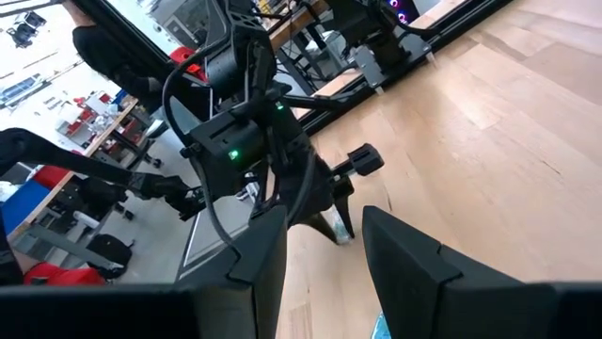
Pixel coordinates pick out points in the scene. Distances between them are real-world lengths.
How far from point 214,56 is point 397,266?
0.292 m

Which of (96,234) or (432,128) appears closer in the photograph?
(432,128)

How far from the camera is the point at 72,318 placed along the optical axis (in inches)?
1.35

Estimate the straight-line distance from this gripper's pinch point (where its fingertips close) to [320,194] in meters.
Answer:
0.203

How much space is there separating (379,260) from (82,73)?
19.796 feet

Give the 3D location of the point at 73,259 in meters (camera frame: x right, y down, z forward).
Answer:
(-2.293, 0.941, 3.065)

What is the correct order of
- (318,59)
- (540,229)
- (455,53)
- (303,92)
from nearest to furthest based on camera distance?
(540,229), (455,53), (303,92), (318,59)

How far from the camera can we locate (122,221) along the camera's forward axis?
4307 millimetres

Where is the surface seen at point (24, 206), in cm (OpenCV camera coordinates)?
(-240.2, 35.0, 264.1)

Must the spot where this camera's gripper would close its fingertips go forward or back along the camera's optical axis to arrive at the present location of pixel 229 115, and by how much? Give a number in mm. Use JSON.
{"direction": "forward", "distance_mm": 180}

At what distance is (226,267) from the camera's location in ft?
0.205

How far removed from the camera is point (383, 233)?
0.086m

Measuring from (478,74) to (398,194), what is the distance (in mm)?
227

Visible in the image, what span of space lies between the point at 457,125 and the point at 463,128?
0.010 metres

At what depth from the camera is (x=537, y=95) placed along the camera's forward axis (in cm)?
36.3

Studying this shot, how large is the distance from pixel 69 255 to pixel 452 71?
3.769 m

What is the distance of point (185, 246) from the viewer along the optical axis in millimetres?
2669

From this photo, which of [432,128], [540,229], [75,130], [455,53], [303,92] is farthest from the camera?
[75,130]

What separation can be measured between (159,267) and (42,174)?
55.64 inches

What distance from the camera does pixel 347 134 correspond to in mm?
573

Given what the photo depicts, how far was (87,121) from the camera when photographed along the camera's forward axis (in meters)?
4.171

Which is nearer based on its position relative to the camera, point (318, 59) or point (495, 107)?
point (495, 107)

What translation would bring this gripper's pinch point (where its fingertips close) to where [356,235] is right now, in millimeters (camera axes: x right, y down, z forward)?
(64, 72, 292)

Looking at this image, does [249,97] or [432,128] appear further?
[432,128]

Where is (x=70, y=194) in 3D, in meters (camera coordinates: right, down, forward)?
(-2.536, 0.307, 3.336)

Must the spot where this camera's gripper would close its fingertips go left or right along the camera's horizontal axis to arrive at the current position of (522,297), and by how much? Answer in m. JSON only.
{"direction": "right", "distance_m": 0.020}

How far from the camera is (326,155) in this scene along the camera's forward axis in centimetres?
57.2
